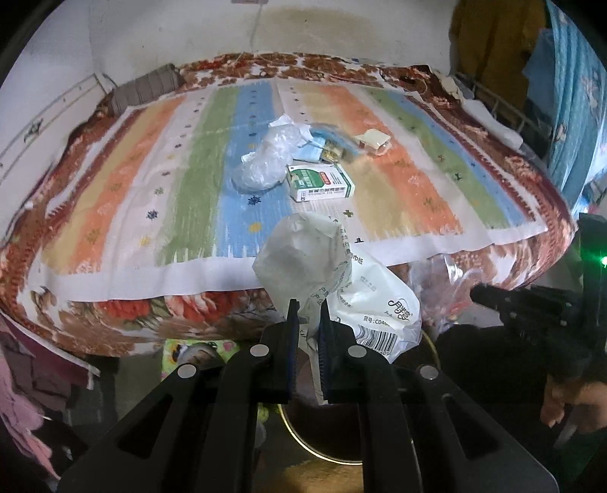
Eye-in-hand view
greater camera distance (the point at (382, 91), the point at (158, 166)): The point at (382, 91)
the point at (174, 88)/the point at (326, 143) farther from lens: The point at (174, 88)
distance camera to the point at (172, 228): 32.6 centimeters
3D dist the point at (172, 228) to the point at (326, 143): 33.7 centimeters
less depth (the point at (371, 423) vs the point at (179, 181)): The point at (371, 423)
3D dist the point at (382, 91) to the point at (179, 181): 91.8 centimeters
